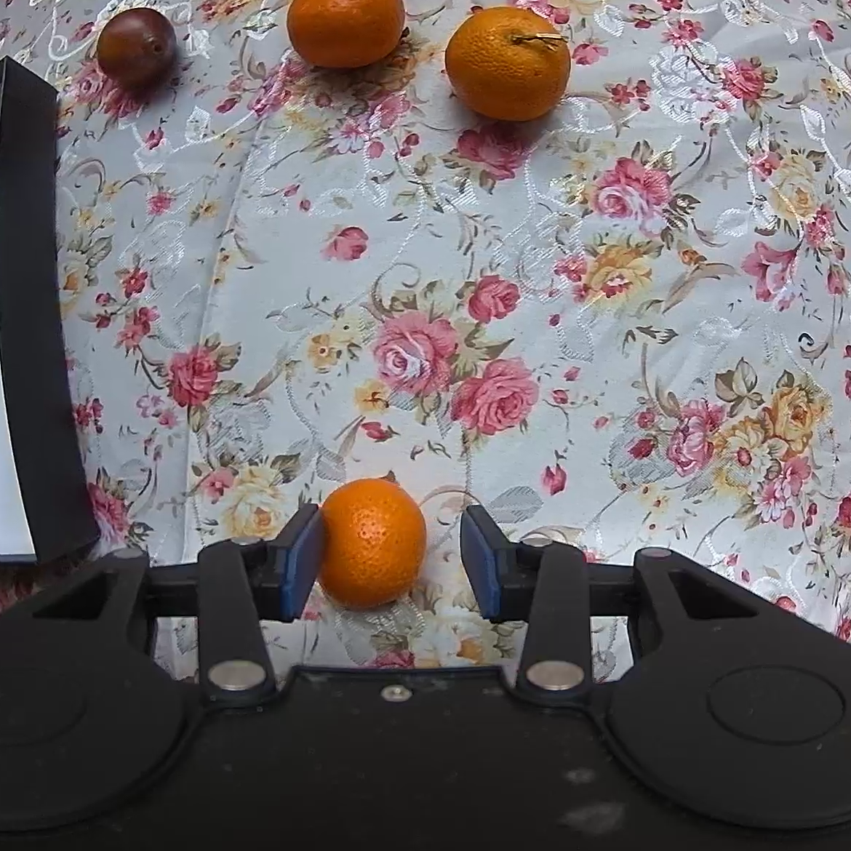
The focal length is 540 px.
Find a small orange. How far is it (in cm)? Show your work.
Position in the image: (374, 551)
Edge pixels: (371, 607), (375, 478)
Size in the image = √((375 - 371)² + (607 - 478)²) = 129 px
Actual size ≈ 3.5 cm
Distance = focal length × actual size / size in the image = 540 × 3.5 / 129 = 14.7 cm
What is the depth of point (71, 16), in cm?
19.6
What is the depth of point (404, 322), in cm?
17.8
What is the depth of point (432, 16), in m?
0.17
